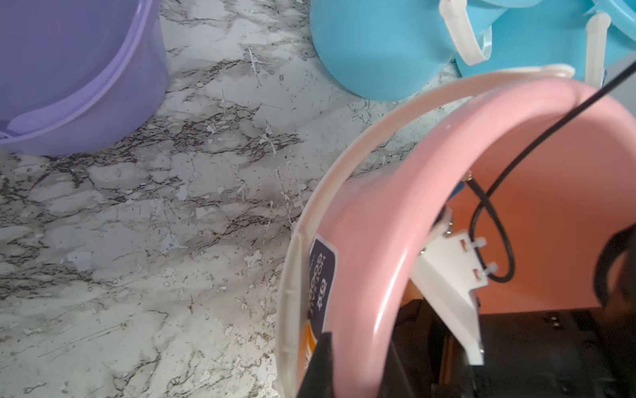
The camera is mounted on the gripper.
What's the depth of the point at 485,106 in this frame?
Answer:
Approximately 7.8 centimeters
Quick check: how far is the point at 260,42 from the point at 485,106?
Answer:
Approximately 30.0 centimeters
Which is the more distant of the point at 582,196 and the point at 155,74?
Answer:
The point at 155,74
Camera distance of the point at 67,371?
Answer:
Approximately 21.5 centimeters
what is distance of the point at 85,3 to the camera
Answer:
Approximately 13.9 centimeters
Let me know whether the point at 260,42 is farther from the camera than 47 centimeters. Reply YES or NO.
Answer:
NO
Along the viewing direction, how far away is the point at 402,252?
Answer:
Approximately 6.5 centimeters
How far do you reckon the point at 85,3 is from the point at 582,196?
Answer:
Approximately 27.1 centimeters
